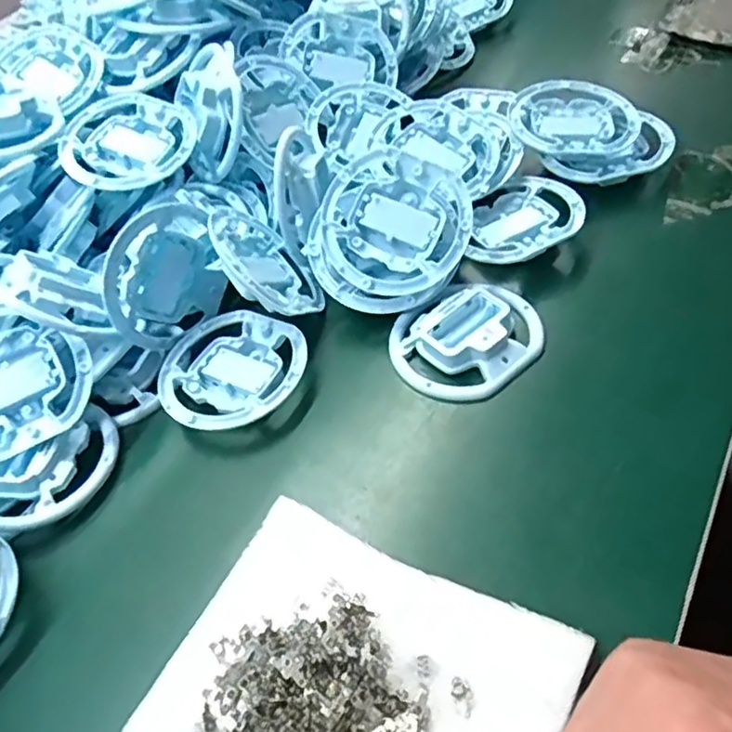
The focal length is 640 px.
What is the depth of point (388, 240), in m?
0.44
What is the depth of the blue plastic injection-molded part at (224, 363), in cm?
44.6
